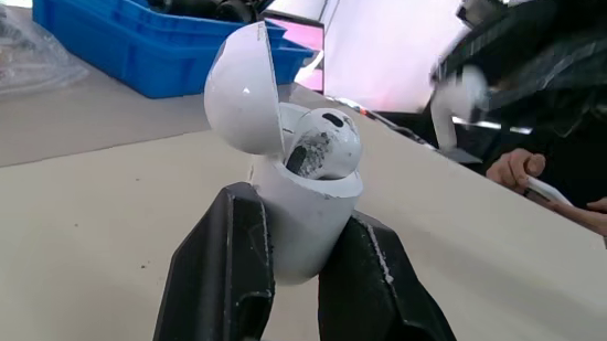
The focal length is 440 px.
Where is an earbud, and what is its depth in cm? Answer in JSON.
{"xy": [326, 149], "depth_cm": 7.9}
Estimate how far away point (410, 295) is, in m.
0.066
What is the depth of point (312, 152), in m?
0.079
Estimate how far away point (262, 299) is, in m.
0.064
